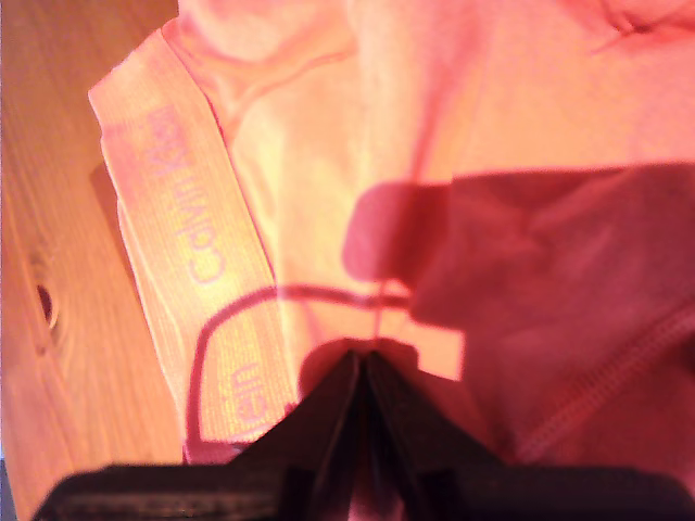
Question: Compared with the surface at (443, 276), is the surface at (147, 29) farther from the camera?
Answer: Yes

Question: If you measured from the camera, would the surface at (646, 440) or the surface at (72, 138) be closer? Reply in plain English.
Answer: Should be the surface at (646, 440).

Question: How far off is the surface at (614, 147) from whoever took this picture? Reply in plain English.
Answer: Looks like 11.5cm.

